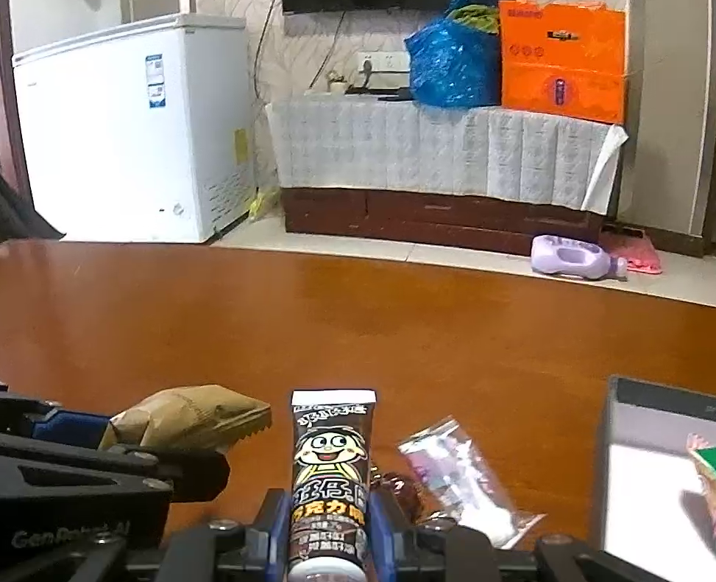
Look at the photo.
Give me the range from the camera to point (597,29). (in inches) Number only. 64
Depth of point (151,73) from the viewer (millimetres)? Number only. 1900
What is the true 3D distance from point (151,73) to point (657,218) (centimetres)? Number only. 224
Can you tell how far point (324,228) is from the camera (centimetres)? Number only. 231
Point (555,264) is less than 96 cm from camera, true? No.
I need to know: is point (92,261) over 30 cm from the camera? Yes.
